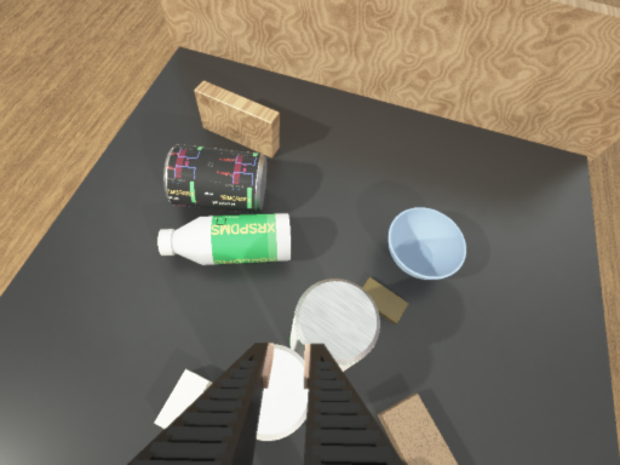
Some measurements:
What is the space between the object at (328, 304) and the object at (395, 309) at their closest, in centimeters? About 2.9 cm.
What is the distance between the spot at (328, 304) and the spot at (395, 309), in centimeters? About 14.0 cm.
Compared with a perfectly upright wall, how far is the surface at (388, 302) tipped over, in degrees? About 90°.
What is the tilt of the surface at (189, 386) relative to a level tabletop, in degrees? About 0°.
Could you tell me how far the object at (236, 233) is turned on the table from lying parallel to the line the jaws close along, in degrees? About 6°.
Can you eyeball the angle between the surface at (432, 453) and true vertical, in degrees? About 90°.
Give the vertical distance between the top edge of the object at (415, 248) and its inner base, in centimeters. About 4.2 cm.
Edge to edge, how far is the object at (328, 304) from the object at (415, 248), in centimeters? About 7.8 cm.
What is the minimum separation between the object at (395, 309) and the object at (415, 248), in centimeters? About 2.8 cm.
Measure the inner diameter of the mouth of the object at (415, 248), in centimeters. About 8.8 cm.
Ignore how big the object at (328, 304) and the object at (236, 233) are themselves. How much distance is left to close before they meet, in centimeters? About 5.9 cm.
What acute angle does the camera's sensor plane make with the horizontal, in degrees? About 27°.
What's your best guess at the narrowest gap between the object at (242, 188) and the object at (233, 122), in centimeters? About 3.4 cm.
